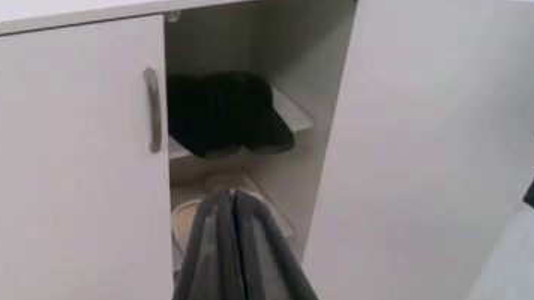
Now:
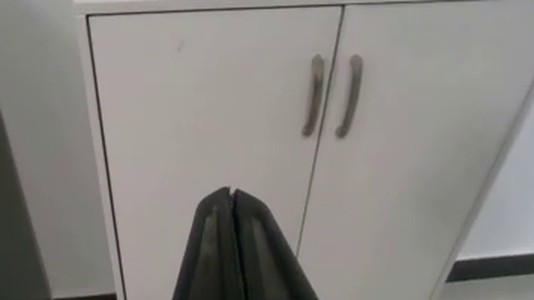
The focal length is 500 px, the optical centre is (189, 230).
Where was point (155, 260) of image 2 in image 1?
out of view
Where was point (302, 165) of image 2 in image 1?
[157, 181]
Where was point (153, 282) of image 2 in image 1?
out of view
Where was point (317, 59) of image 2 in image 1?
[148, 71]
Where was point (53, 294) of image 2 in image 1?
out of view
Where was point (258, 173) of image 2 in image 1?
[112, 197]
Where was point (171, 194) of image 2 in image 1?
[20, 235]
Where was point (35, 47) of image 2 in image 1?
out of view
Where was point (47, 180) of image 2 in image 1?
out of view
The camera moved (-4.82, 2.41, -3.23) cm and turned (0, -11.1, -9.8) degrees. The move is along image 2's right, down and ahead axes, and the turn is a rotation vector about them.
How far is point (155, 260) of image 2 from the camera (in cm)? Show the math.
In image 1: out of view, so can't triangulate
Estimated depth ≈ 61.2 cm
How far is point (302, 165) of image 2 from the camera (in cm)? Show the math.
In image 1: (157, 181)
Lens distortion: small
With the camera's turn undone = (157, 181) rotated by (0, 11.1, 9.8) degrees = (263, 184)
Shift in x = 263 − 302 = -39 px
Pixels from centre = 263 − 189 = 74 px
Depth = (focal length × move right − pixels from centre × move ahead) / shift = (500 × (-4.82) − 74 × (-3.23)) / (-39) = (-2410 − (-239.02)) / (-39) = -2170.98 / (-39) = 55.7 cm
